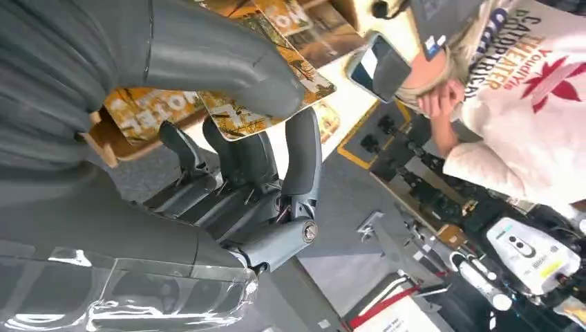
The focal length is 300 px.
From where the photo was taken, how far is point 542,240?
1482 mm

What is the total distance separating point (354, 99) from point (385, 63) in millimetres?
75

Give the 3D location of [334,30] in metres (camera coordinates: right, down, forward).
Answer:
(0.031, -0.103, 0.222)

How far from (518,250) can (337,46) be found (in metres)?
1.785

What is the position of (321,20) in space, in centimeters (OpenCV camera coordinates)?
(2.1, -11.1, 22.3)

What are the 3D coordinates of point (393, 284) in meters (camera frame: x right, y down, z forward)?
(1.927, 2.234, 5.737)

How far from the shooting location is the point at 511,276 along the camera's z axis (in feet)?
5.060

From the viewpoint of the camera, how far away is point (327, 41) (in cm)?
21.6

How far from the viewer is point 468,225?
1698 millimetres

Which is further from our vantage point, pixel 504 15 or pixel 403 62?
pixel 504 15

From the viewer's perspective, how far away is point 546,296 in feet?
4.832

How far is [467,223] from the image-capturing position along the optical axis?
5.605 ft

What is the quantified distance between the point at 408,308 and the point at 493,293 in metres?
4.897

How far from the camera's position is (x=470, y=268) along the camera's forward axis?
64.72 inches

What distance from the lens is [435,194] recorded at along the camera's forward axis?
1825mm

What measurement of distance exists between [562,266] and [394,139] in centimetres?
121.4

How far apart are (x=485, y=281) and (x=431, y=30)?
1.605 m

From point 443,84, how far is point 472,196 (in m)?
1.238

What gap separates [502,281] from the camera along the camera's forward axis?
161.2cm
